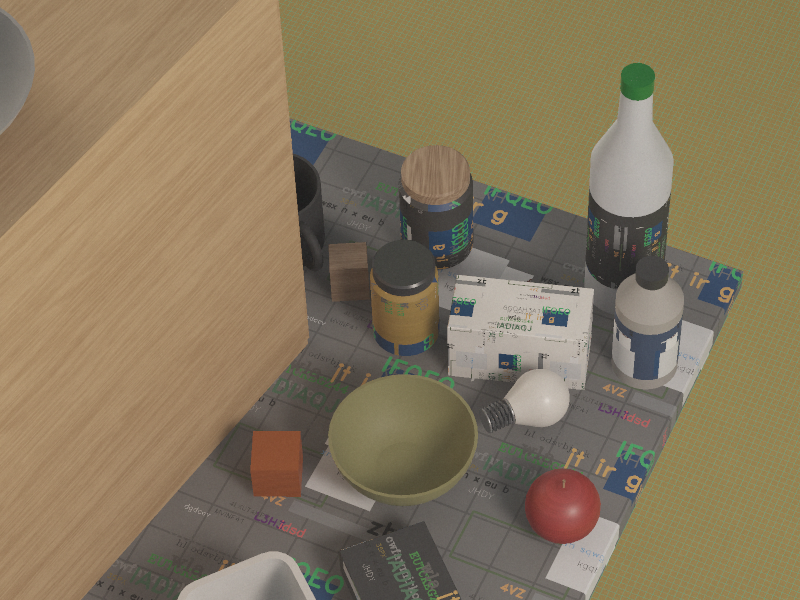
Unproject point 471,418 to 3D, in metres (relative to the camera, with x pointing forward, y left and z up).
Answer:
(2.330, -0.065, -0.108)

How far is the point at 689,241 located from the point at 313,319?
105.3 cm

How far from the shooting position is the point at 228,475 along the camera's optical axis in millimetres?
2364

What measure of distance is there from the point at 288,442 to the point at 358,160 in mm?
383

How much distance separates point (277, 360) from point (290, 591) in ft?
0.828

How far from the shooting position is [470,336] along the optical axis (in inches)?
93.36

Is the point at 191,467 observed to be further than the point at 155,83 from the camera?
Yes

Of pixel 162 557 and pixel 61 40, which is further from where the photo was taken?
pixel 162 557

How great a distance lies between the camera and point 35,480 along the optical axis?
210.8 centimetres

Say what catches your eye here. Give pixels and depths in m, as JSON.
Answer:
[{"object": "jar", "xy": [437, 203], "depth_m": 2.422}, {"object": "block", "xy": [276, 463], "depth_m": 2.318}]

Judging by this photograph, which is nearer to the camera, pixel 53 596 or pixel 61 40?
pixel 61 40

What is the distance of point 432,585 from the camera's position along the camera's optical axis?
7.367ft

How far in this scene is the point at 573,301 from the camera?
2.380m

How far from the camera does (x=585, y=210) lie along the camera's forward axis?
344.6cm

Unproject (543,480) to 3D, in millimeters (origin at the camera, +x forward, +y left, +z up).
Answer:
(2282, -128, -162)

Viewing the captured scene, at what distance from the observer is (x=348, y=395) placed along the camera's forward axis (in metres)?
2.349

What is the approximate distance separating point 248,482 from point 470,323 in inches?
9.96

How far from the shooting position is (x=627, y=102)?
2261mm
